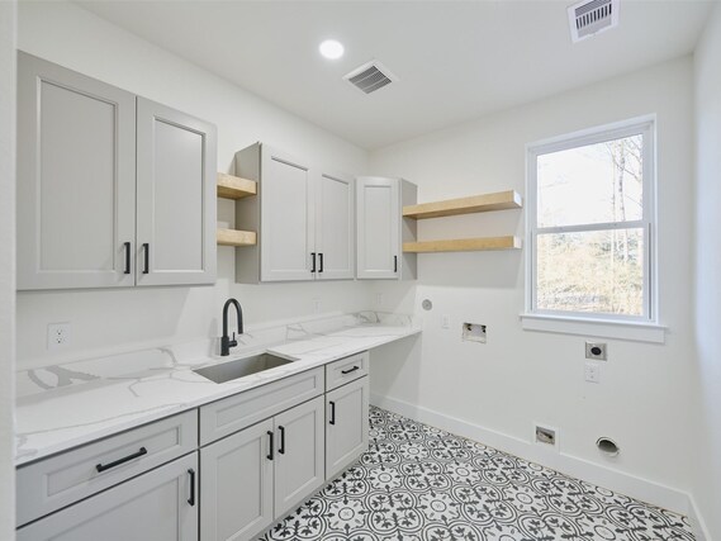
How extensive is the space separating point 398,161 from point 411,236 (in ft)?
2.70

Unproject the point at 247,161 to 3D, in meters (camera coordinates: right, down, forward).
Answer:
(-0.75, -0.72, 2.12)

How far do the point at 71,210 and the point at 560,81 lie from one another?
2875 millimetres

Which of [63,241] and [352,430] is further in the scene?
[352,430]

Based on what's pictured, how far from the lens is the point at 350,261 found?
2.69 m

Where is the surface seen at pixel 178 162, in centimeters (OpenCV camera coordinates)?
(-94, -56, 166)

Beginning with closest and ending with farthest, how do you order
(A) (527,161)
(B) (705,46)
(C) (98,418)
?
(C) (98,418), (B) (705,46), (A) (527,161)

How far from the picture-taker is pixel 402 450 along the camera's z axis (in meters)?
2.50

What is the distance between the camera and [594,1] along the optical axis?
5.00ft

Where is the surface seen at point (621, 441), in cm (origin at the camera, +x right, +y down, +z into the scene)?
(168, 110, 205)

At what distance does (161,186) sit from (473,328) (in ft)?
7.95

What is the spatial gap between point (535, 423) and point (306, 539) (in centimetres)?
175

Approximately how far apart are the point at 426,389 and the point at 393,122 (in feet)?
7.95

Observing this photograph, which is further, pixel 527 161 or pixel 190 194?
pixel 527 161

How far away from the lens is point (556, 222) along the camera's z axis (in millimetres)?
2377

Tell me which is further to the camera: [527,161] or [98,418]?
[527,161]

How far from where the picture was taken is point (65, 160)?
1.32 metres

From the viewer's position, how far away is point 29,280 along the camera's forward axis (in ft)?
4.02

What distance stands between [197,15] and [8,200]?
1645 millimetres

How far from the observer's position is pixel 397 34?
69.0 inches

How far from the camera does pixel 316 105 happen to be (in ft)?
8.25

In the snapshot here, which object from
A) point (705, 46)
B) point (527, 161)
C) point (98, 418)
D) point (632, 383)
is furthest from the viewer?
point (527, 161)

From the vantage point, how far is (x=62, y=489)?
106 cm
